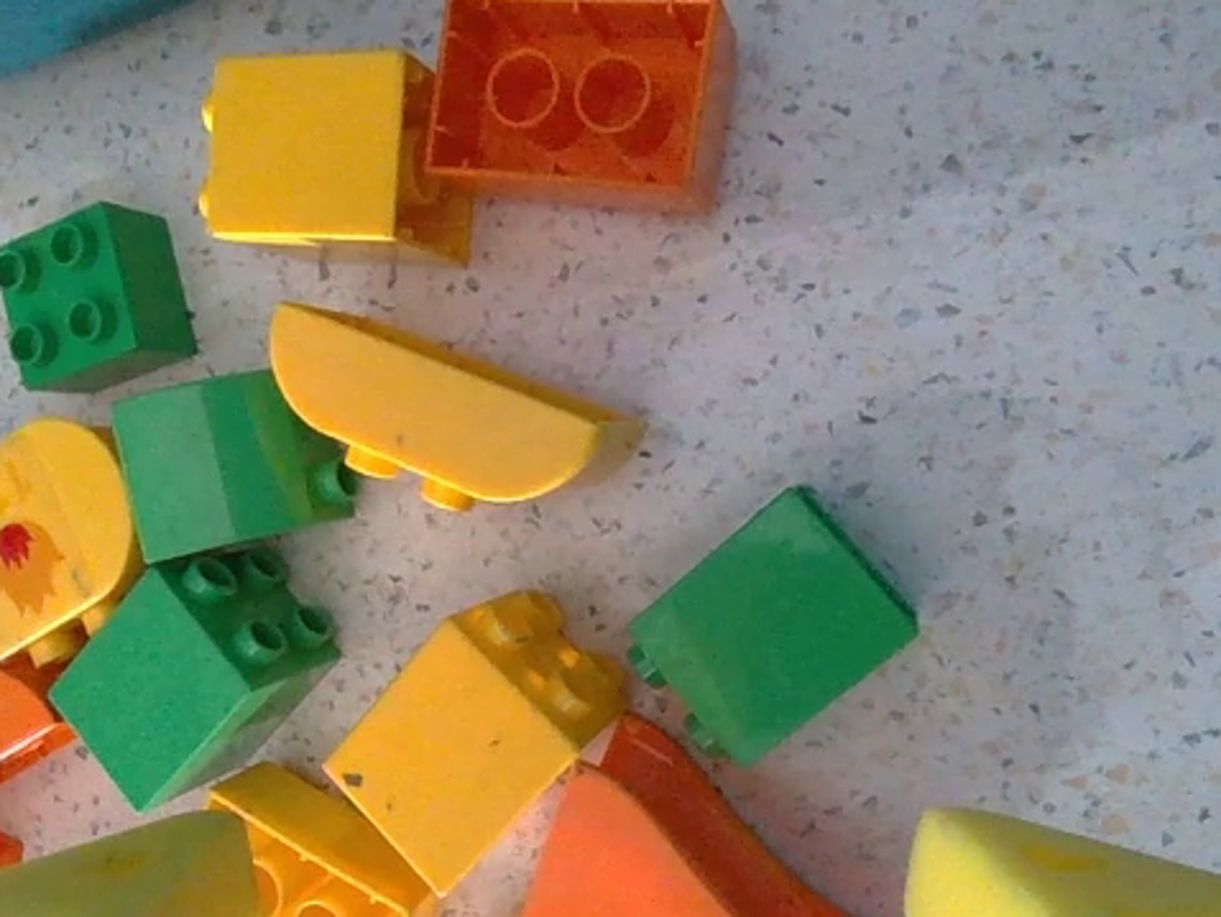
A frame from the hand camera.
Q1. Imagine someone sliding the yellow brick near (318,131) over to the green block near (782,616). Right or left, in the image?
A1. right

Q2. Against the green brick near (205,657), is the green block near (782,616) positioned right or left in this shot?
A2. right

Q3. If you start at the yellow brick near (318,131) and move toward the green brick near (205,657) in the picture, do you go down or up?
A3. down

Q4. If the yellow brick near (318,131) were slid to the green block near (782,616), which way would it move in the image, down or up?
A4. down

Q5. From what you can see, is the green block near (782,616) too wide to fit between fingers opened to 0.08 metres? True or false?
A5. False.

